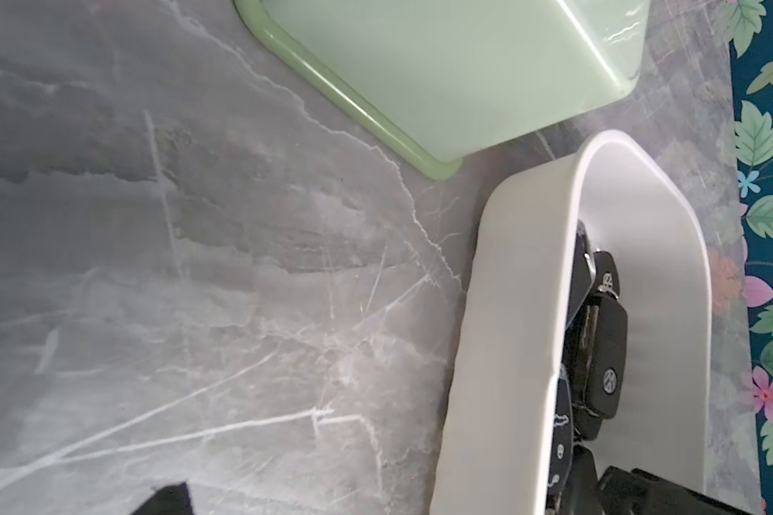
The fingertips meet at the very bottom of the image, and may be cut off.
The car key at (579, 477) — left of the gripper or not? No
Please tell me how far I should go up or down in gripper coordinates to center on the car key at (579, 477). Down: 137 millimeters
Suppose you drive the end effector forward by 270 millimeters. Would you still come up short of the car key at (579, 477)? No
